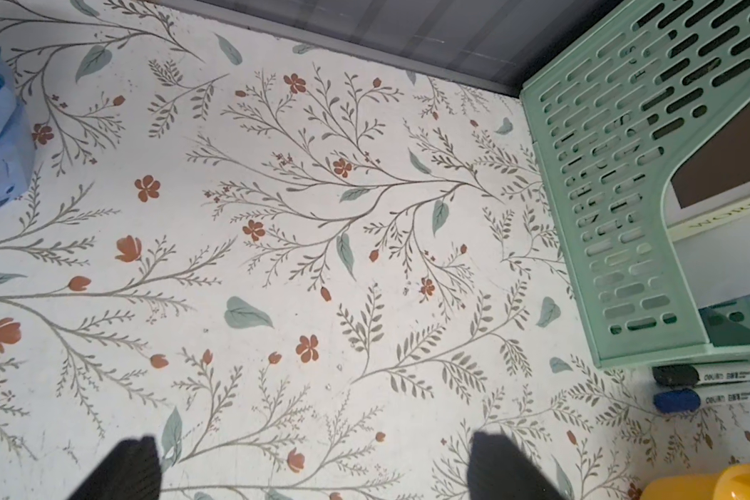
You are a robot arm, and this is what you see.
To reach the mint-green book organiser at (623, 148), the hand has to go right.
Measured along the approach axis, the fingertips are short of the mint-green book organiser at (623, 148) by 290 millimetres.
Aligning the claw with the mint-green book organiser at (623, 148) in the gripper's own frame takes 251 millimetres to the right and 57 millimetres down.
